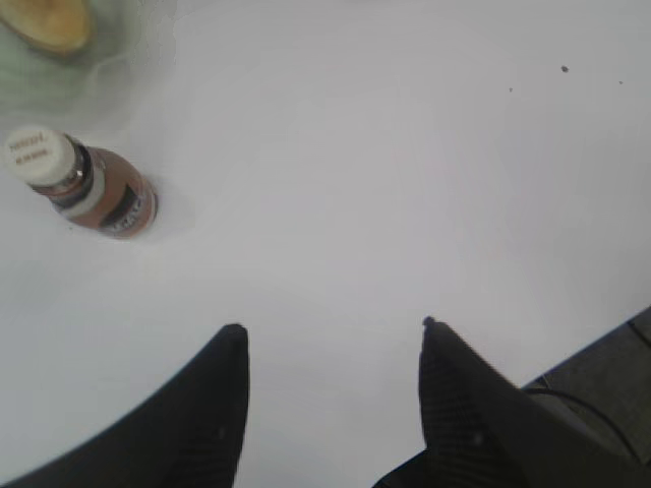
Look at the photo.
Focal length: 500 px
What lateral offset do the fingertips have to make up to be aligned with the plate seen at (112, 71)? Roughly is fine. Just about 19 centimeters left.
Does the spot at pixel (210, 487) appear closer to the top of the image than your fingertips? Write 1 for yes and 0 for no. 0.
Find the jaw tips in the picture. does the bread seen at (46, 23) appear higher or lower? In the picture, the bread seen at (46, 23) appears higher than the jaw tips.
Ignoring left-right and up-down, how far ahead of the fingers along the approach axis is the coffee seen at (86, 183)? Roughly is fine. Close to 19 centimeters.
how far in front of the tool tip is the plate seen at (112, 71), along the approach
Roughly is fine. The plate seen at (112, 71) is 36 centimeters ahead.
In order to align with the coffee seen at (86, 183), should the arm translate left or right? Left, judging by the image.
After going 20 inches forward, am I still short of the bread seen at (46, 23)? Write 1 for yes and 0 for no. 0
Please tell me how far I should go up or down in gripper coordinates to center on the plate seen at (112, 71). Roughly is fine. It's 4 centimeters up.
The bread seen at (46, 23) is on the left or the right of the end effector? I'd say left.
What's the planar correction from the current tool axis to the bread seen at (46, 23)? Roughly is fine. It's 22 centimeters left and 8 centimeters up in the gripper's frame.
